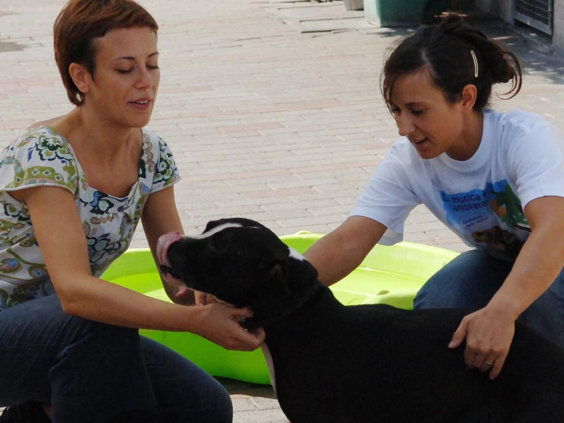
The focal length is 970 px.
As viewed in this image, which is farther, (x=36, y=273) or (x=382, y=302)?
(x=382, y=302)

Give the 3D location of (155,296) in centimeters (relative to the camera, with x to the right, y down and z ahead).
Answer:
(-63, 42, 482)

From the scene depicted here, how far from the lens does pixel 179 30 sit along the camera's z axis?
14867 millimetres

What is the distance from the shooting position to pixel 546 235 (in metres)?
2.91

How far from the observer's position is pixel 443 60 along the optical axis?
312 centimetres

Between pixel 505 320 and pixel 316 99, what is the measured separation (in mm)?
7398

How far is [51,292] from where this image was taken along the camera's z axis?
134 inches

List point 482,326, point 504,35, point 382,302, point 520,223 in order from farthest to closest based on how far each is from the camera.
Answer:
point 504,35 → point 382,302 → point 520,223 → point 482,326

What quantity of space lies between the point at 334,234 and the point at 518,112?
2.57 ft

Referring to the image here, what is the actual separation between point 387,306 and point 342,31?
1134 cm

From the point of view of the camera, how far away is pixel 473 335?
9.17 feet

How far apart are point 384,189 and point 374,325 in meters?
0.76

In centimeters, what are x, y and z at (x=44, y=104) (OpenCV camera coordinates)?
(-246, -111, 1010)

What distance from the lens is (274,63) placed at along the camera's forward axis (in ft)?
39.4

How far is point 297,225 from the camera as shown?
6359 mm

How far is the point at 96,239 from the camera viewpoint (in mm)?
3282

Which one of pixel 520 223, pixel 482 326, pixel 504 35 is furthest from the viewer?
pixel 504 35

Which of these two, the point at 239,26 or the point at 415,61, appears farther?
the point at 239,26

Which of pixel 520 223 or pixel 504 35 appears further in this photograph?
pixel 504 35

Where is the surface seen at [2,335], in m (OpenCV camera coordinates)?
(-0.89, 0.40, 3.11)

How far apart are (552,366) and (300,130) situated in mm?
6153

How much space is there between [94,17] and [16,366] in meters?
1.14

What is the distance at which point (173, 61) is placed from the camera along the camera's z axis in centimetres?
1246
